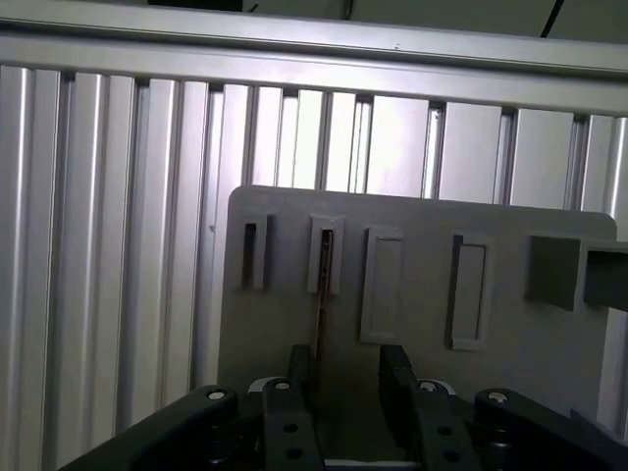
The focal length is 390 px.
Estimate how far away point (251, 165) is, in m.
0.208
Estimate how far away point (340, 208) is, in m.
0.199
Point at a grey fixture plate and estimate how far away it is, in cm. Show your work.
Pixel: (442, 265)
Endpoints: (221, 316), (603, 345)
Apparent size = √((603 − 221)² + (345 − 316)²) = 383 px
True size ≈ 20.5 cm
Depth = focal length × true size / apparent size = 390 × 20.5 / 383 = 20.9 cm
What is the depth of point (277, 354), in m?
0.203
